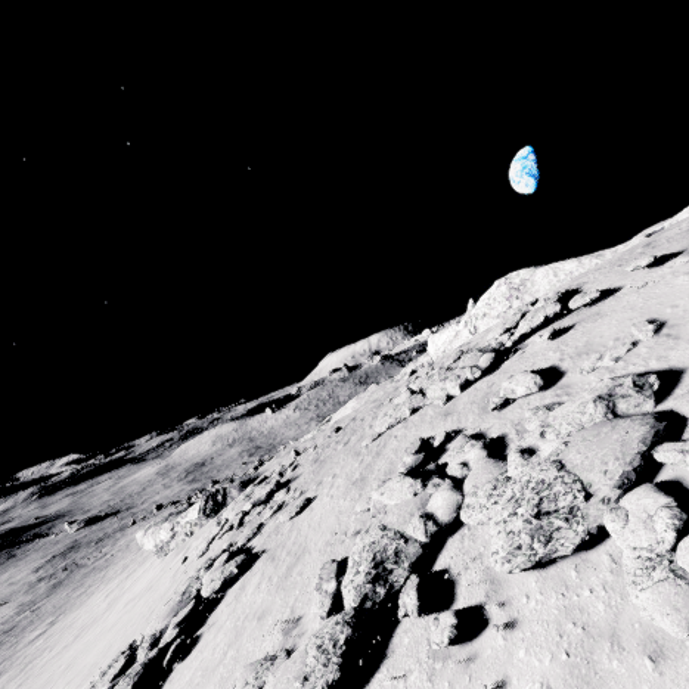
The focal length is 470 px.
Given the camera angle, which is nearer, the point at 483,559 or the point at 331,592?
the point at 483,559

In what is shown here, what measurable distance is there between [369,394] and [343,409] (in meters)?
3.20

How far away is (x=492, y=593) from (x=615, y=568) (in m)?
1.75

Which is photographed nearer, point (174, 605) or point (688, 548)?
point (688, 548)

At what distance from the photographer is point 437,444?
10.8 m

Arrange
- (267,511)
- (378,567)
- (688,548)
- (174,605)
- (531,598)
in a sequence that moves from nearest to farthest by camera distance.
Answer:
(688,548)
(531,598)
(378,567)
(174,605)
(267,511)

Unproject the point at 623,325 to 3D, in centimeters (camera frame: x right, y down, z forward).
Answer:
(579, -35, 939)

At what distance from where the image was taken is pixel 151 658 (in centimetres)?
1213

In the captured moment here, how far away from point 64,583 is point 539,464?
59786 mm

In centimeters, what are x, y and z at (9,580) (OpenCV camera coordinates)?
(-5112, 3680, 7402)

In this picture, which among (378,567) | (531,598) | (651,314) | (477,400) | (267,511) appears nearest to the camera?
(531,598)

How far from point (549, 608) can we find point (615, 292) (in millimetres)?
9114

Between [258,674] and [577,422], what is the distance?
6815 mm

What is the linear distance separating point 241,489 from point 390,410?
18.6 m

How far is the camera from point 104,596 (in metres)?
35.0

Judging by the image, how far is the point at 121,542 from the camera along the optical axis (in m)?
62.2

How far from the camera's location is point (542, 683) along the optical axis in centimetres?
460

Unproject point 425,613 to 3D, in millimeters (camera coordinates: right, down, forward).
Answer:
(1242, 4097, 6733)

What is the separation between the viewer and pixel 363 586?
755cm

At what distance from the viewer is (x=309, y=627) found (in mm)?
8465

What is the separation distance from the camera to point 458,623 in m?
5.82

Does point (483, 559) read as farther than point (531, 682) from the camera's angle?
Yes

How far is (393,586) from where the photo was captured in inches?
291
